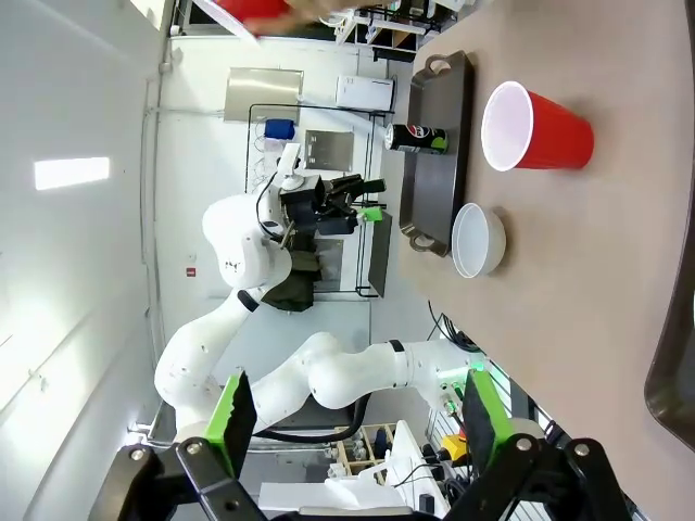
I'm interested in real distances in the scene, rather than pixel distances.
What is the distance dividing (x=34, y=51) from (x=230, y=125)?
102.77 inches

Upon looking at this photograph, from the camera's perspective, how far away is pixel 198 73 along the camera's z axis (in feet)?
13.512

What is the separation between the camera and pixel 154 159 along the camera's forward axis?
13.941ft

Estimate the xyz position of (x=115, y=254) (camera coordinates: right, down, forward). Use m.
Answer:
(-2.214, -0.172, 3.463)

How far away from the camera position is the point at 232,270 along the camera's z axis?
25.16 inches

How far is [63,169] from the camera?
2533 mm

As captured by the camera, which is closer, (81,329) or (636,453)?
(636,453)

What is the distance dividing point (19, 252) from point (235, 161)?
2.793 m

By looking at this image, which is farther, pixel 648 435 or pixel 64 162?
pixel 64 162

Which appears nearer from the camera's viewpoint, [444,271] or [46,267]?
[444,271]

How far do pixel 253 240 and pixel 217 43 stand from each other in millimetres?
4579

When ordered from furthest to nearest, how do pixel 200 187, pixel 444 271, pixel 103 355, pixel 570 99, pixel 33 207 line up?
1. pixel 200 187
2. pixel 103 355
3. pixel 33 207
4. pixel 444 271
5. pixel 570 99

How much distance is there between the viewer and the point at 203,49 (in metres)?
4.065

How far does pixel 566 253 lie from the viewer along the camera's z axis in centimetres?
42.7

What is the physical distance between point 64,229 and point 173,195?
1.897 m

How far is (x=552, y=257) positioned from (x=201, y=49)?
4898mm

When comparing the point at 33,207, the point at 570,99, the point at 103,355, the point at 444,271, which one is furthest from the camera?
the point at 103,355

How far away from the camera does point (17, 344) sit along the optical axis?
2.014 meters

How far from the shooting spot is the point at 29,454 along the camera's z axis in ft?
6.363

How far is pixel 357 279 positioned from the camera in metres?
4.963

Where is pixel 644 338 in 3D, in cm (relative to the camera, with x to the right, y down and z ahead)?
(28.9, 6.3, 29.6)

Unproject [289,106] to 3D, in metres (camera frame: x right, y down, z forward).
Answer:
(-0.604, -1.926, 4.326)

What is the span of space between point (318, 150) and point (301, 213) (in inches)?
163.28
